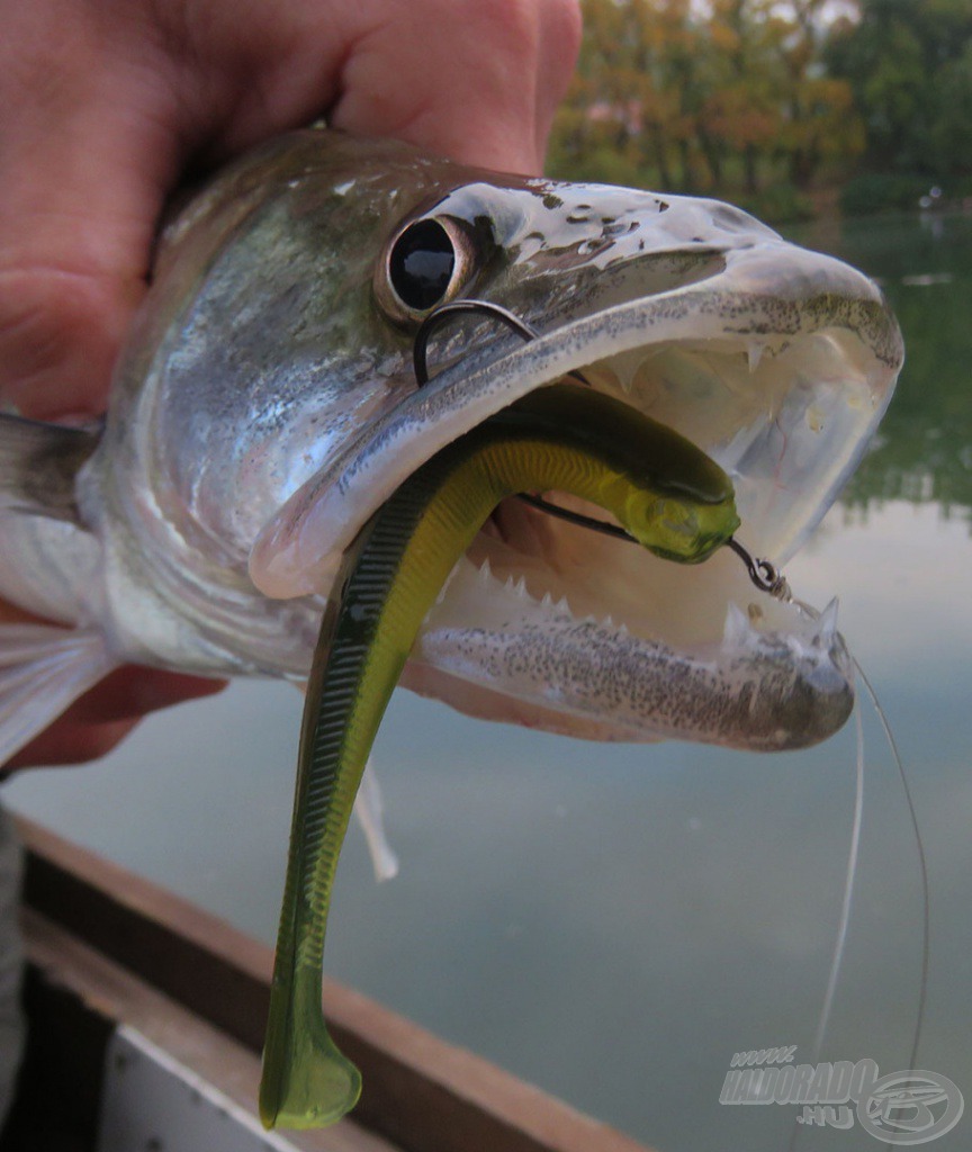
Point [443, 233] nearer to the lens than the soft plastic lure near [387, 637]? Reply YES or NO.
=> NO.
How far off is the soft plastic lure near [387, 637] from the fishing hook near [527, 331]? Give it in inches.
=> 1.8
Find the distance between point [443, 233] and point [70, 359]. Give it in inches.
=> 3.6
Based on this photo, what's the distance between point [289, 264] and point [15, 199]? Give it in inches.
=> 2.1
